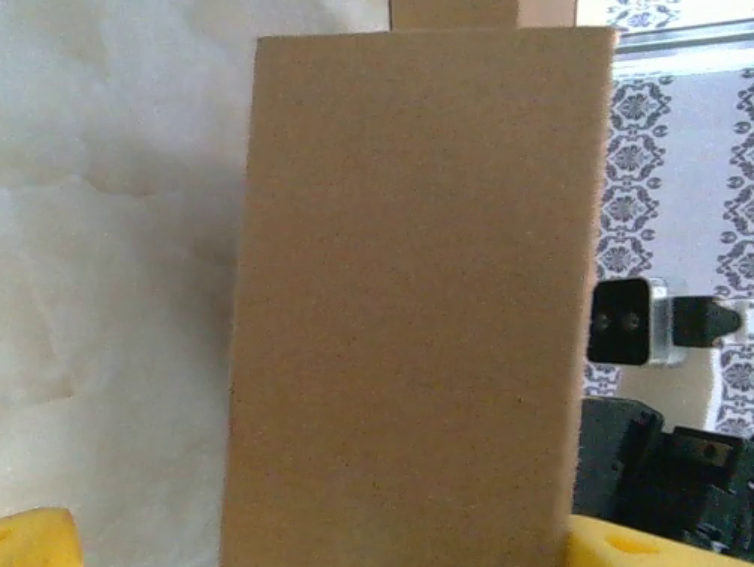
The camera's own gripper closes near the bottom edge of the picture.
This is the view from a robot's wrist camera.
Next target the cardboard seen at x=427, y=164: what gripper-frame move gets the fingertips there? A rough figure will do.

Right: 0.02 metres, up: 0.06 metres, forward: 0.01 metres

